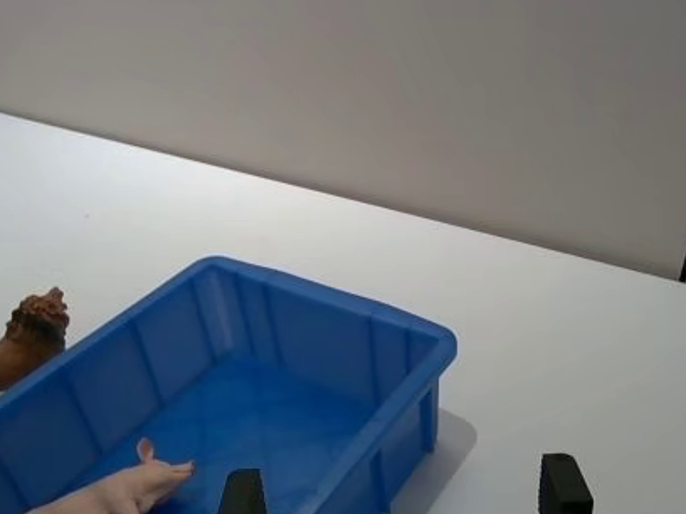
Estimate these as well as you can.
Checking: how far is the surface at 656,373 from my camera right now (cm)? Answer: It's 39.9 cm away.
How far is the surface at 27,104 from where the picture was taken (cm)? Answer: Around 88.2 cm.
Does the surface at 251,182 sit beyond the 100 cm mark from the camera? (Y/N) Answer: N.
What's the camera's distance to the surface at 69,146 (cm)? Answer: The camera is 78.6 cm from the surface at 69,146.
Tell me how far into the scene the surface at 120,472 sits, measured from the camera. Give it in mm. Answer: 333 mm, roughly.
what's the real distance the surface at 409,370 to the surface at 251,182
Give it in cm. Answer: Around 37.2 cm.
